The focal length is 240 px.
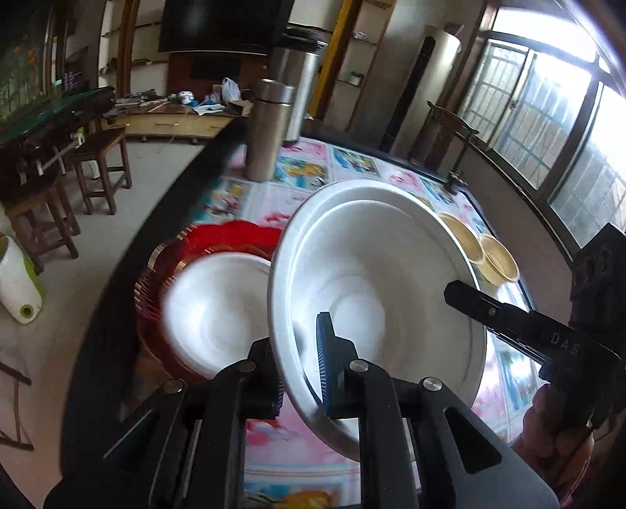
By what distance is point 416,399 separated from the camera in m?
0.063

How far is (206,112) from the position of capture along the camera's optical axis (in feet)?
5.780

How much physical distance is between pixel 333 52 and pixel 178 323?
8.074ft

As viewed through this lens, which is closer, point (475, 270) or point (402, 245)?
point (402, 245)

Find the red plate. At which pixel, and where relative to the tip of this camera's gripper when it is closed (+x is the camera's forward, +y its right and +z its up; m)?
(219, 243), offset (0.141, -0.094, 0.050)

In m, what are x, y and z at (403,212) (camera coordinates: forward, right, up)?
(0.145, 0.067, 0.029)

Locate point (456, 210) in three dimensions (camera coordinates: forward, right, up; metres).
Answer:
(0.611, 0.471, 0.140)

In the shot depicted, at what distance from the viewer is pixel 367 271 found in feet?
0.506

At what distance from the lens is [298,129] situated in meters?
0.573

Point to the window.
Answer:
(556, 129)

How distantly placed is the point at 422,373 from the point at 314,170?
1.558ft

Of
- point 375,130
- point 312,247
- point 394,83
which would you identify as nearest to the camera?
point 312,247

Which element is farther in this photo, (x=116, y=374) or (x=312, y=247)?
(x=116, y=374)

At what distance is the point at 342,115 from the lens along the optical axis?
2.101 m

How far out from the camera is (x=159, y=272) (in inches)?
8.58

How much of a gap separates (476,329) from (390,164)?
2.206 feet

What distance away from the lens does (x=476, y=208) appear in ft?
2.239

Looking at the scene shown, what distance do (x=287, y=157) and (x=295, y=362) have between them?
53.4 centimetres

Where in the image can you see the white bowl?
[376,282]

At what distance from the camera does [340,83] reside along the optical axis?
1854mm
